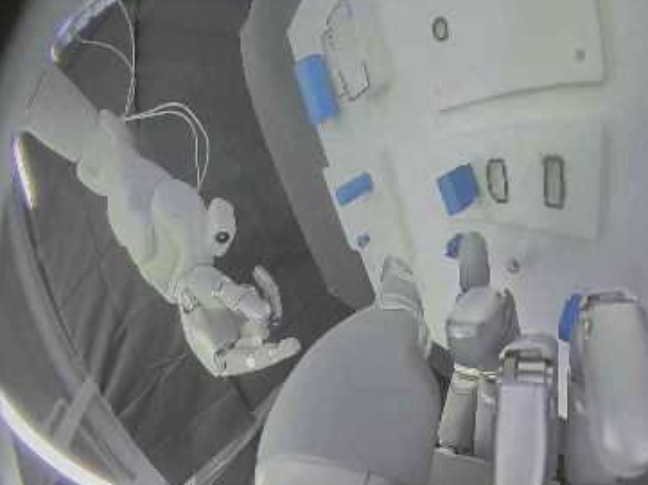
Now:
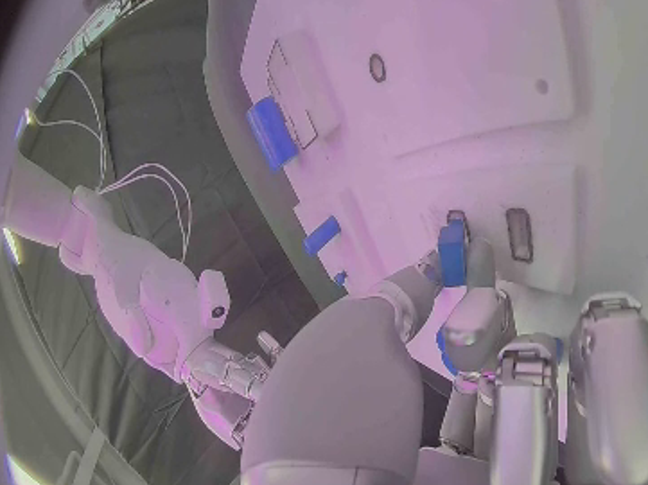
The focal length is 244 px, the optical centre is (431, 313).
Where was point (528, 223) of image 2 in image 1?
[562, 170]
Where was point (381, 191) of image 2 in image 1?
[421, 147]
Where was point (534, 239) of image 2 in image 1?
[566, 186]
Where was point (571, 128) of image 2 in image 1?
[601, 92]
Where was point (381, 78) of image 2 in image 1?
[443, 37]
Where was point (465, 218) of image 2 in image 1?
[505, 166]
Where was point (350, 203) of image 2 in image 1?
[387, 160]
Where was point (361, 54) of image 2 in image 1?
[426, 17]
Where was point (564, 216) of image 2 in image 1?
[593, 163]
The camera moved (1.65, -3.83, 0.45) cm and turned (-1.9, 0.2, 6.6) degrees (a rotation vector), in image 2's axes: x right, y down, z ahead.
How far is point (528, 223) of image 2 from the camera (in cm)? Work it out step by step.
In image 1: (562, 170)
Lens distortion: too large to triangulate
Depth by eye ≈ 10.3 cm
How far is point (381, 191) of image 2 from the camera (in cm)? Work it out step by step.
In image 1: (421, 147)
Lens distortion: too large to triangulate
Depth by eye ≈ 17.3 cm
